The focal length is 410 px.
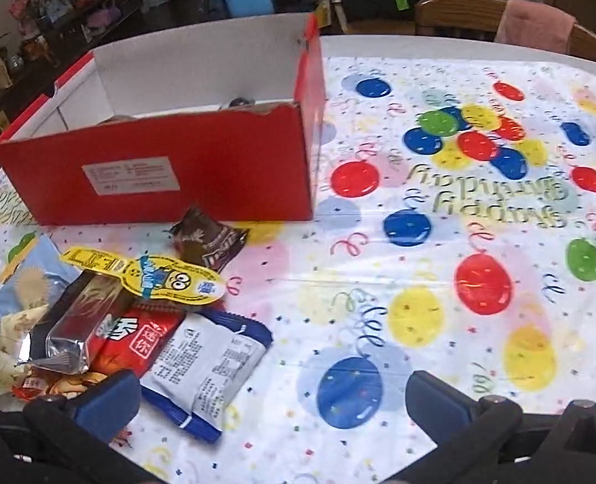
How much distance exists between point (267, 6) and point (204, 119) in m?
3.60

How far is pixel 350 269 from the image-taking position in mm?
290

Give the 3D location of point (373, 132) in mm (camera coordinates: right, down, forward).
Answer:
(77, -112, 406)

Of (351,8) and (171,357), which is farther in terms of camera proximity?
(351,8)

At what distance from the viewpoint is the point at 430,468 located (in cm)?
6.1

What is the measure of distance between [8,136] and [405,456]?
16.21 inches

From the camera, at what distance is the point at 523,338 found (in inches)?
9.28

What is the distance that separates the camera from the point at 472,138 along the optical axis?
0.39 metres

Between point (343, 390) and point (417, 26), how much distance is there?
79.4 cm

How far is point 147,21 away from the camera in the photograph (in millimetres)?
3501

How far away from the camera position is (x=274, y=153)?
0.28 meters

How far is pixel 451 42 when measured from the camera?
22.56 inches

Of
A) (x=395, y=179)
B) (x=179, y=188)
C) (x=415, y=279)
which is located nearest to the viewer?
(x=415, y=279)

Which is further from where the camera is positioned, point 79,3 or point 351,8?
point 79,3

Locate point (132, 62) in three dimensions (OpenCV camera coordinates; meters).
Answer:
(-0.197, -0.224, 0.442)

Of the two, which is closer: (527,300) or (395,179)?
(527,300)

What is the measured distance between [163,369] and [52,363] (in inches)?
2.71

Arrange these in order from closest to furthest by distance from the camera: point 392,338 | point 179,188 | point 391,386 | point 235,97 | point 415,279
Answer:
point 391,386 < point 392,338 < point 415,279 < point 179,188 < point 235,97

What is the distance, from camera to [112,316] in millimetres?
245

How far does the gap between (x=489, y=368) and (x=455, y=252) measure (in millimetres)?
94

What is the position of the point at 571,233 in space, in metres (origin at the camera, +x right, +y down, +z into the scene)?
(0.229, -0.012, 0.290)

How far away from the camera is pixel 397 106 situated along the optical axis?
43.9 cm

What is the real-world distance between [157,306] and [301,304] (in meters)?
0.10
